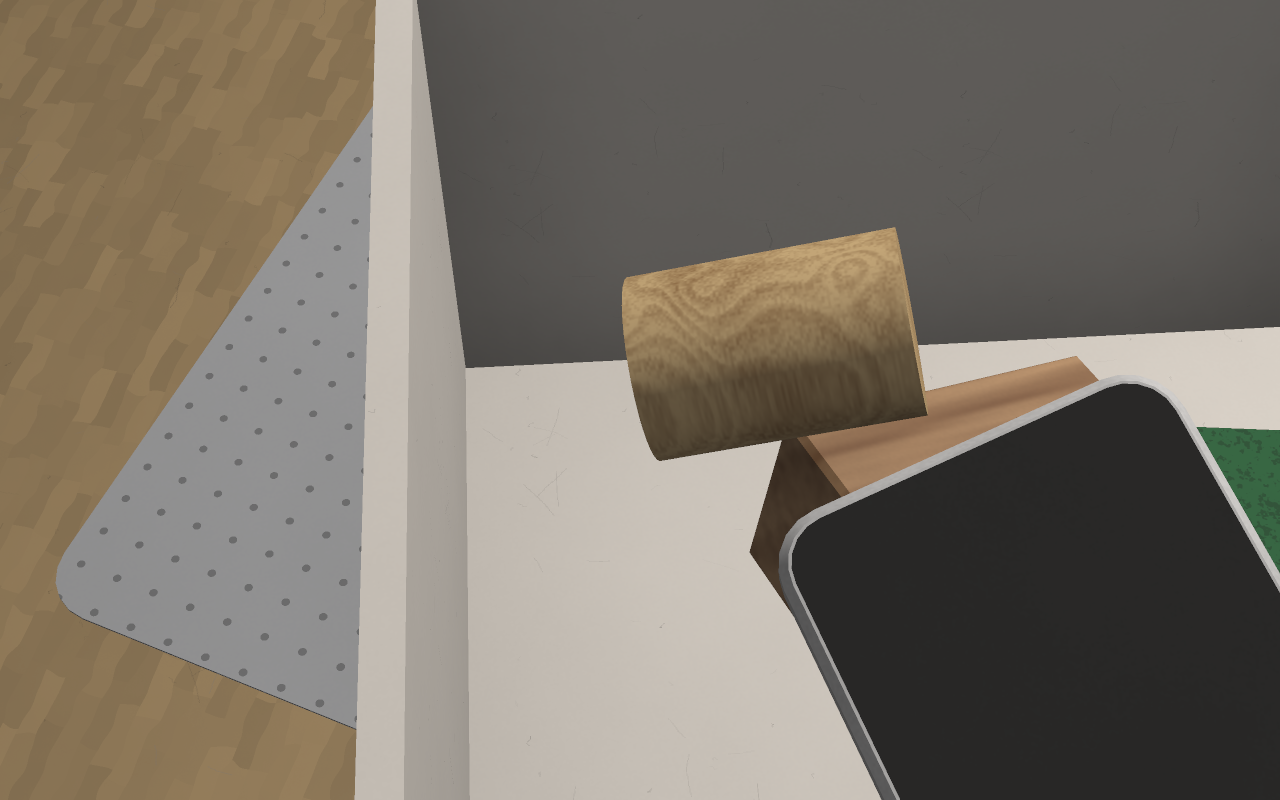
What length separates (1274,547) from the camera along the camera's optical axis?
1.211ft

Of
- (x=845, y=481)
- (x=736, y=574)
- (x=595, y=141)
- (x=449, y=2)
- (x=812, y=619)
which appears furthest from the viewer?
(x=736, y=574)

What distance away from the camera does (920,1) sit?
35.2cm

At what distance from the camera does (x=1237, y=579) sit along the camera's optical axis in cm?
29.5

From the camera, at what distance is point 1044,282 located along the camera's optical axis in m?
0.42

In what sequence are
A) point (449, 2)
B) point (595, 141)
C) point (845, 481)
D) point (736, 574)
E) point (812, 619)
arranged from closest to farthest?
point (812, 619), point (845, 481), point (449, 2), point (595, 141), point (736, 574)

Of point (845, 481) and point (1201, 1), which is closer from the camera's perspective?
point (845, 481)

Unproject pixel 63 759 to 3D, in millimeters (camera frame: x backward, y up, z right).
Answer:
(-1039, -191, -307)

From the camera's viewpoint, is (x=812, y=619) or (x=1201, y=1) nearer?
(x=812, y=619)

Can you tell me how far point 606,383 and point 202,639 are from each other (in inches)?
4.05

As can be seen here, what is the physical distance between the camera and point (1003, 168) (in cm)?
39.1

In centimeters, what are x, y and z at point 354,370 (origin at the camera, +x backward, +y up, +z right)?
(-43.8, 0.7, -6.4)

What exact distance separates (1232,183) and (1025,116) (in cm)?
5.2

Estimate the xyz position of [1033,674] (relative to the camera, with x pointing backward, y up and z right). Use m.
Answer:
(-0.293, -0.041, 0.059)

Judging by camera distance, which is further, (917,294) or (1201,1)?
(917,294)

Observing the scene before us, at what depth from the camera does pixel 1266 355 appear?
436mm

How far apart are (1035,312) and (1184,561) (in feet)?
0.46

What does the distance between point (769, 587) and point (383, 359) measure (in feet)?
0.45

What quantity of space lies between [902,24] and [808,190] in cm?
4.7

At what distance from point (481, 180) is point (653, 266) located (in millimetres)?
45

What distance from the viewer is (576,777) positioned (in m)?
0.38

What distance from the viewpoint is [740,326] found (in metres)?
0.31

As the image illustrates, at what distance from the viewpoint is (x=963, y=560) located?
29.9 cm
